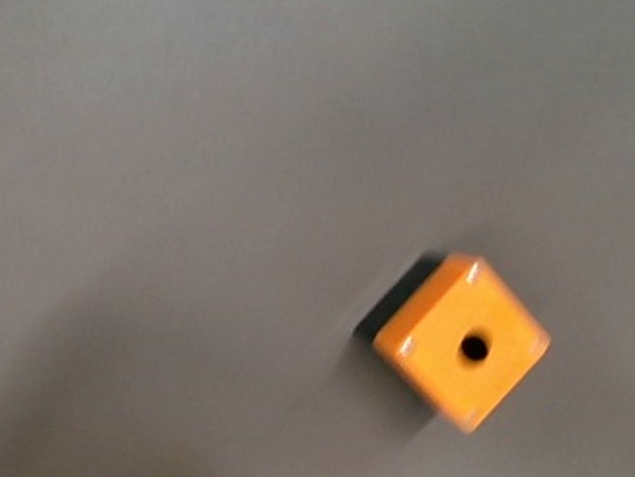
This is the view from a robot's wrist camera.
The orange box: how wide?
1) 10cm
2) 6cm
1
